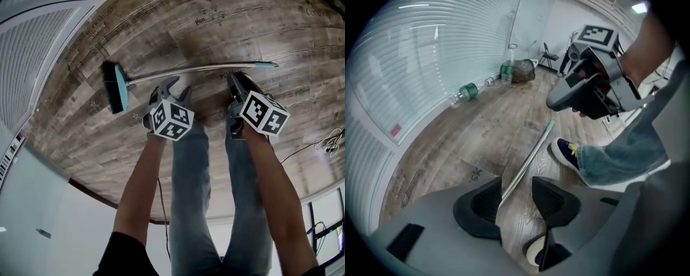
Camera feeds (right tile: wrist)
camera distance: the floor seen at x=453, y=156 less than the surface at x=508, y=84?
Options: Yes | No
Yes
Please tell me the depth of the surface at x=540, y=75 as seen from the camera.
Options: 119.5 cm | 182.0 cm
119.5 cm
Which has the larger distance to the camera, the surface at x=538, y=118 or the surface at x=538, y=145?
Options: the surface at x=538, y=145 | the surface at x=538, y=118
the surface at x=538, y=118
Find the depth of the surface at x=562, y=87.
Options: 11.0 cm | 6.5 cm
11.0 cm
Depth order question: does the surface at x=464, y=142 come after the surface at x=463, y=115 going away from the camera?
Options: No | Yes
No
